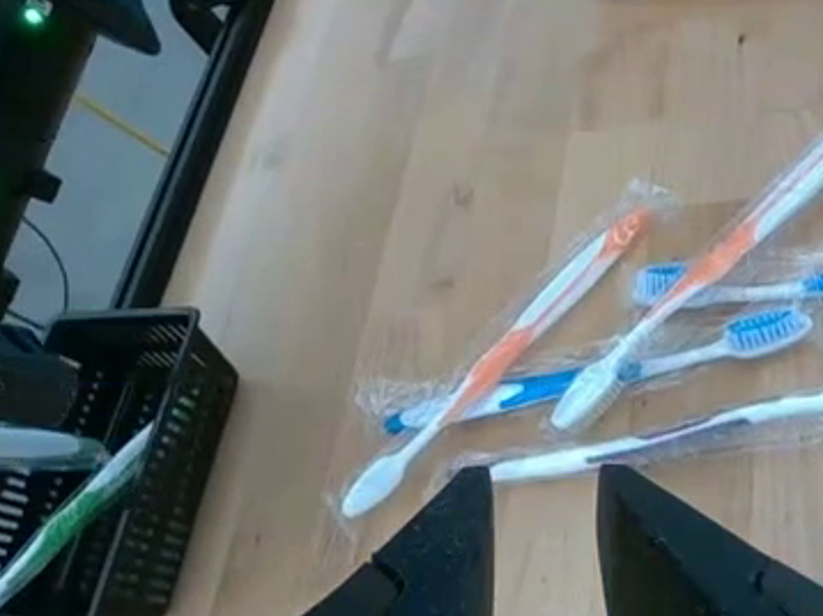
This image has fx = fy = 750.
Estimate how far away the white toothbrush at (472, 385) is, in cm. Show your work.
Actual span ~ 18.9 cm
Edge pixels: (343, 516), (647, 208)
Span in pixels = sqrt((647 - 343)**2 + (516 - 208)**2) = 433 px
Depth = focal length * actual span / span in pixels = 750 * 18.9 / 433 = 32.7 cm
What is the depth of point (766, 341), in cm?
27.9
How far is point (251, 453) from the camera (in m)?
0.373
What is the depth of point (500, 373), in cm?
32.8
